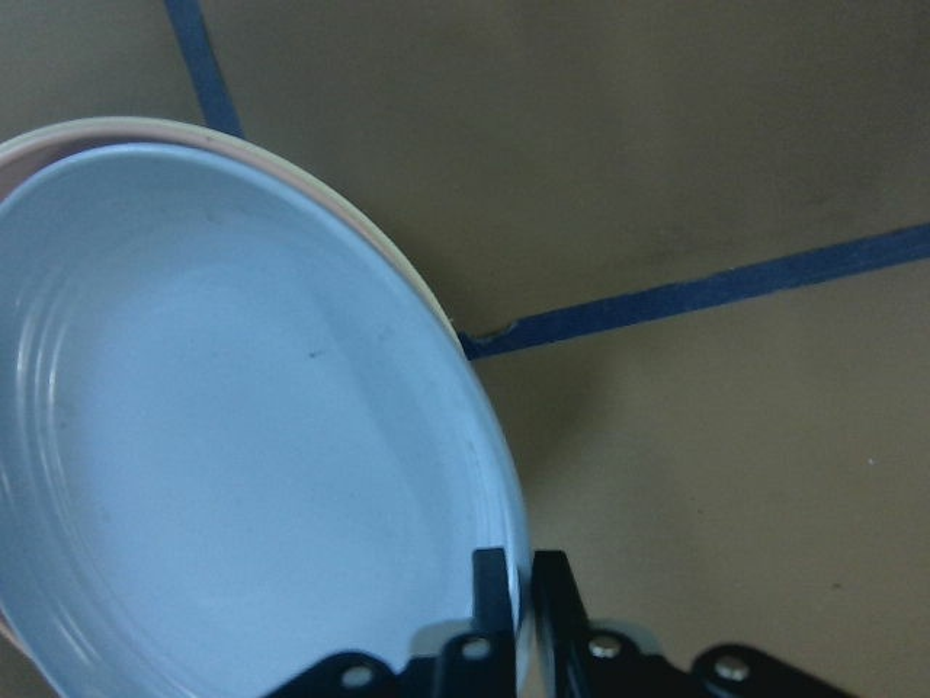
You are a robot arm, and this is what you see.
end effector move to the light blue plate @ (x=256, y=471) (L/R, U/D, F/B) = 7.8 cm left, 1.4 cm up and 5.3 cm forward
